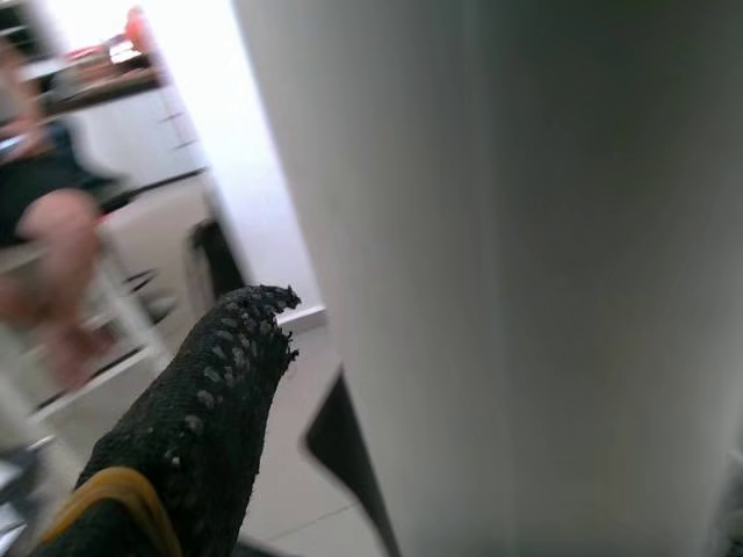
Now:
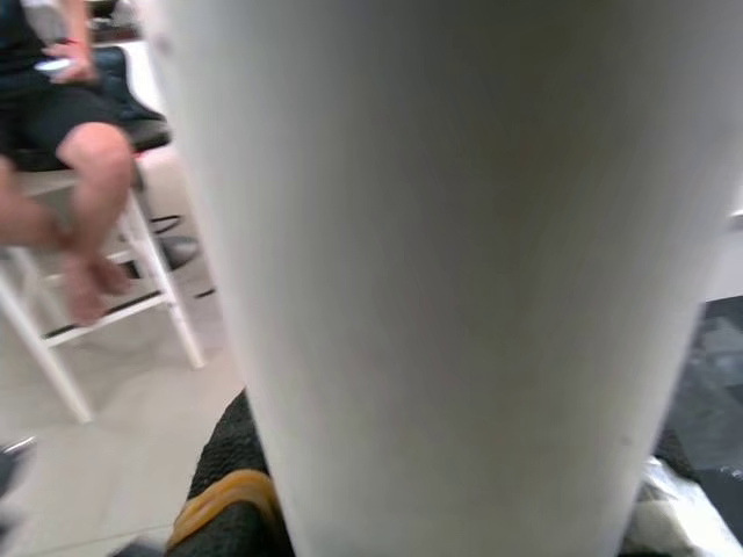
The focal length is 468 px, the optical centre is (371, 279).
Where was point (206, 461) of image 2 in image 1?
on the gripper
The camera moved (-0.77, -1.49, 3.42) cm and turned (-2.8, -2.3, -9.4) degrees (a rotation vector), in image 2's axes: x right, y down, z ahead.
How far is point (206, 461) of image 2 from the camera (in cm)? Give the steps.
Match in image 1: it moves with the camera, so can't triangulate
Depth: about 7.2 cm
